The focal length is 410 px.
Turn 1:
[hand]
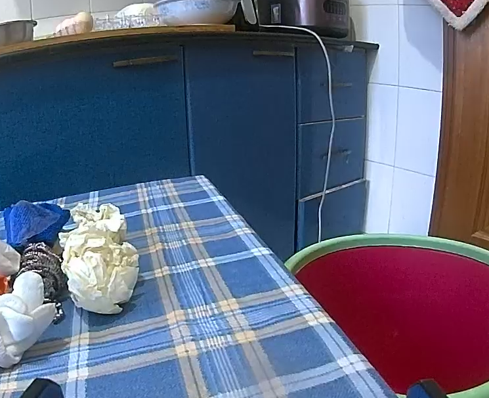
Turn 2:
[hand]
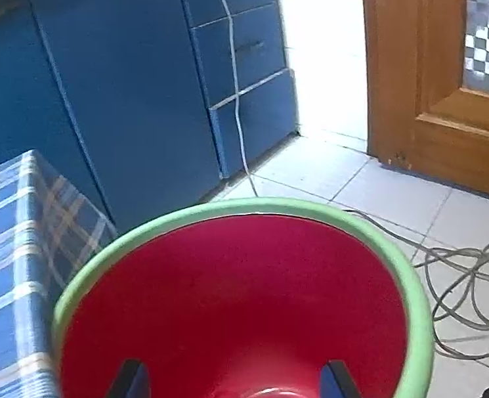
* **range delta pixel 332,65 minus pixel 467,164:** 204 millimetres.
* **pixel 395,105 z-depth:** 1100 millimetres.
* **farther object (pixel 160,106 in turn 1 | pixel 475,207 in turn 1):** Pixel 475,207 in turn 1.
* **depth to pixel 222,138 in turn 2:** 1196 millimetres.
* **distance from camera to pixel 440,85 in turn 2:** 980 millimetres.
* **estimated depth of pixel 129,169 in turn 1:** 856 millimetres.
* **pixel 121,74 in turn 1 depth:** 790 millimetres.
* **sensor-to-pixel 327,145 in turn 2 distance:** 1415 millimetres.
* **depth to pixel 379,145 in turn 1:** 1442 millimetres.
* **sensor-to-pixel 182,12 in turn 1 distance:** 893 millimetres.
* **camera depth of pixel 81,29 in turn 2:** 758 millimetres.
